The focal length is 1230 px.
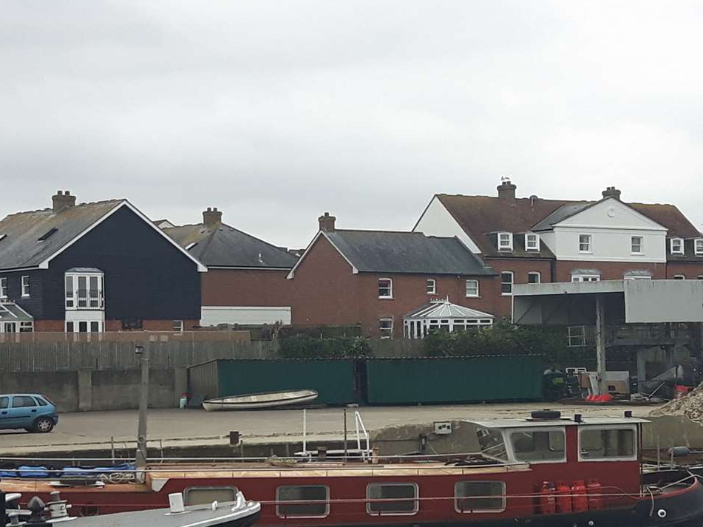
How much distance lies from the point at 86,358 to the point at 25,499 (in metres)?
24.0

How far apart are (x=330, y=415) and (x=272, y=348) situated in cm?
942

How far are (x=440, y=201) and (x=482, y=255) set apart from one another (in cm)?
483

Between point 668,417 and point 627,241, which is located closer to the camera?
point 668,417

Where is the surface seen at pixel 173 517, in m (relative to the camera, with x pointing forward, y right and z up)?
(18.39, -2.69, -3.82)

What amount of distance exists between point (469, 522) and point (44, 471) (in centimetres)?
749

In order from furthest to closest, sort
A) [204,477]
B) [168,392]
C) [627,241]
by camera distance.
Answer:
[627,241] → [168,392] → [204,477]

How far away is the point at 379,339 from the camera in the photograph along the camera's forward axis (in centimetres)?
4919

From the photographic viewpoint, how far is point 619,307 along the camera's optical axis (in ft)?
163

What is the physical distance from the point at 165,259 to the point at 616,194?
24.0 meters

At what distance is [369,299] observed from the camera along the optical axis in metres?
57.6

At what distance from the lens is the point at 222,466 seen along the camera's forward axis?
22.7 metres

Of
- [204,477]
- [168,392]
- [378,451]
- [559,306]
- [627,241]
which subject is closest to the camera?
[204,477]

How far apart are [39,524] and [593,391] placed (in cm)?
3981

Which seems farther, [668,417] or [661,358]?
[661,358]

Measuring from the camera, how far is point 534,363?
47384 millimetres

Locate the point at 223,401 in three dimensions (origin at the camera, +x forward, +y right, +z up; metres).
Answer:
(41.88, -4.37, -4.73)

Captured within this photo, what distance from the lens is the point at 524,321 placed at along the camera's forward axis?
171ft

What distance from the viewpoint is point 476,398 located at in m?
45.9

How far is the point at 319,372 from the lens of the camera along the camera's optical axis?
145 feet

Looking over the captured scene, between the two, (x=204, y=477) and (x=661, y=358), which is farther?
(x=661, y=358)

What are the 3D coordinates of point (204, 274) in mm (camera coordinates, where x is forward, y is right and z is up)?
(63311, -7577, -579)

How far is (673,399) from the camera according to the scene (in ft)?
145
